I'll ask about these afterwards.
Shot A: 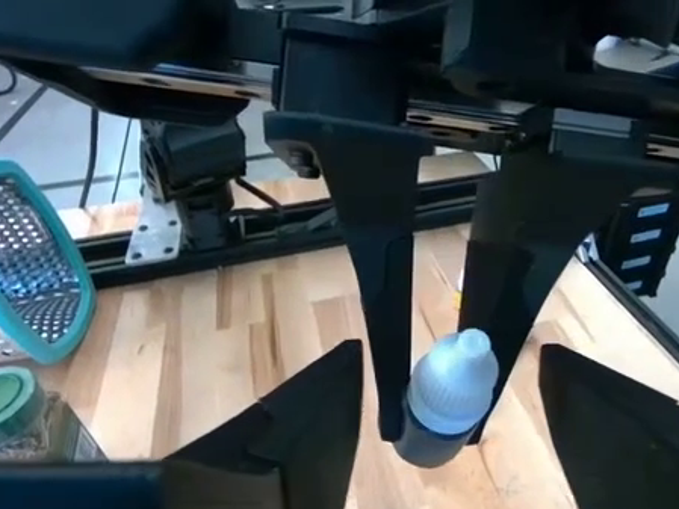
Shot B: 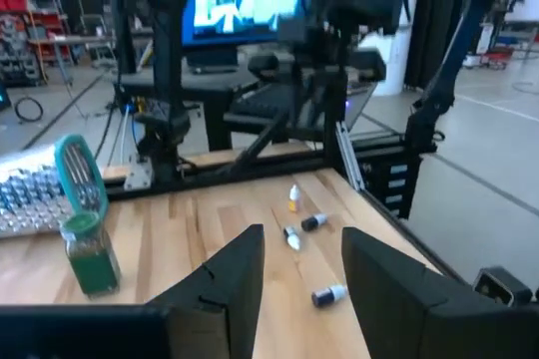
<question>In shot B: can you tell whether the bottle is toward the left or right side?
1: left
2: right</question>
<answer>1</answer>
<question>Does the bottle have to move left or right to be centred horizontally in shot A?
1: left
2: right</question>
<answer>1</answer>
